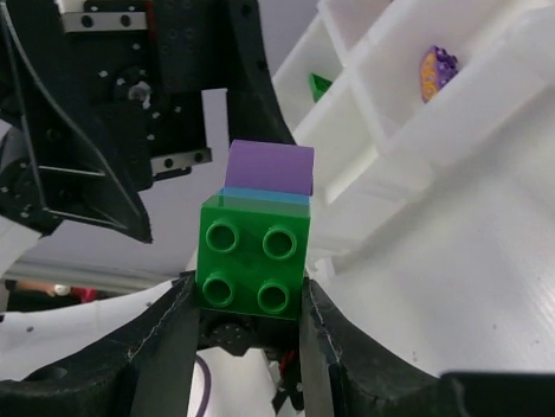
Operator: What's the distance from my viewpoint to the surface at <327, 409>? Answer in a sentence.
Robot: The surface at <327, 409> has a depth from the camera of 7.3 cm.
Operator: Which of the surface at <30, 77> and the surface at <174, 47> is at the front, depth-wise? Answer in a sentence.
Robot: In the comparison between the surface at <30, 77> and the surface at <174, 47>, the closer to the camera is the surface at <30, 77>.
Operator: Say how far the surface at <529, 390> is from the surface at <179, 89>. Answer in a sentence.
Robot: The vector from the surface at <529, 390> to the surface at <179, 89> has a length of 25.2 cm.
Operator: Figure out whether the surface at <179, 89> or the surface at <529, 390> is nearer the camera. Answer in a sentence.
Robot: Of the surface at <529, 390> and the surface at <179, 89>, nearest the camera position is the surface at <529, 390>.
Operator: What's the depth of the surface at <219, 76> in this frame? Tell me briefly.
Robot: The scene depth at the surface at <219, 76> is 27.3 cm.
